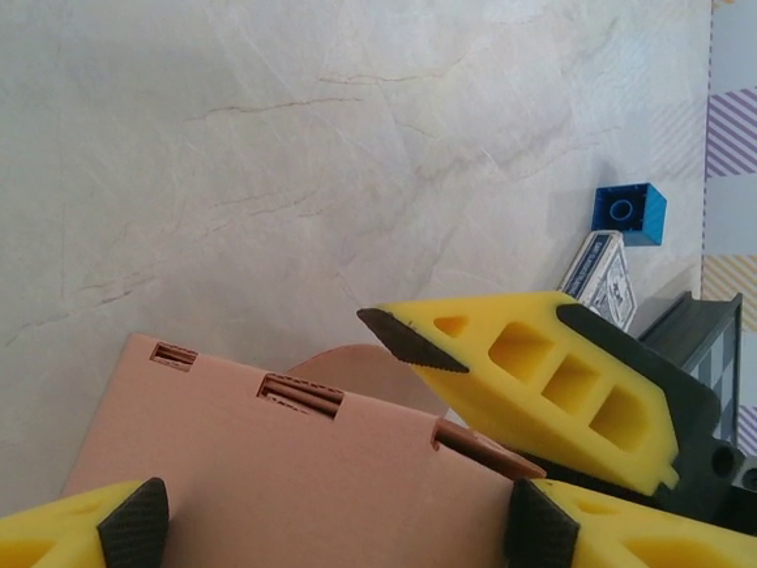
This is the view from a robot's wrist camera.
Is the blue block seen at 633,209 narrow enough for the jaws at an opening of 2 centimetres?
no
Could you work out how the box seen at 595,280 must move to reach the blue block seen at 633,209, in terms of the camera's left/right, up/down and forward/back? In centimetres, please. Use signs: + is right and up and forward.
(3.4, 4.6, 1.9)
